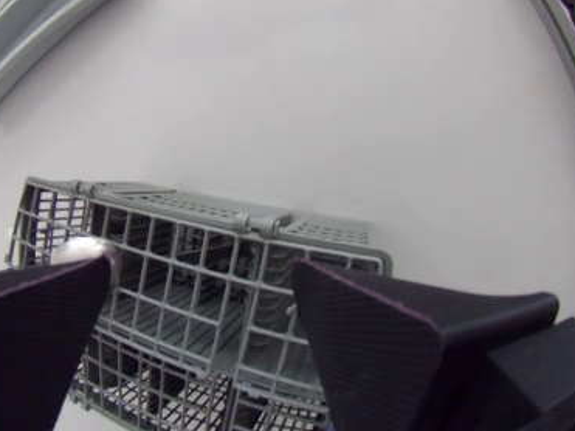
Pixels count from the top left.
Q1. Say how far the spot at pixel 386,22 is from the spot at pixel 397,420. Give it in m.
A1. The vector from the spot at pixel 386,22 to the spot at pixel 397,420 has a length of 0.261 m.

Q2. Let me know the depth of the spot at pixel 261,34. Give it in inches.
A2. From where the picture was taken, the spot at pixel 261,34 is about 10.1 in away.

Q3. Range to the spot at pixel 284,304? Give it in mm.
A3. From the viewpoint of this photo, the spot at pixel 284,304 is 149 mm away.

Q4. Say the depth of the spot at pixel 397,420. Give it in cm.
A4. Along the camera's viewing axis, the spot at pixel 397,420 is 5.6 cm out.

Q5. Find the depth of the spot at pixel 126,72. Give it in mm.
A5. Along the camera's viewing axis, the spot at pixel 126,72 is 286 mm out.

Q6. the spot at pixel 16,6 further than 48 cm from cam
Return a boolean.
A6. False

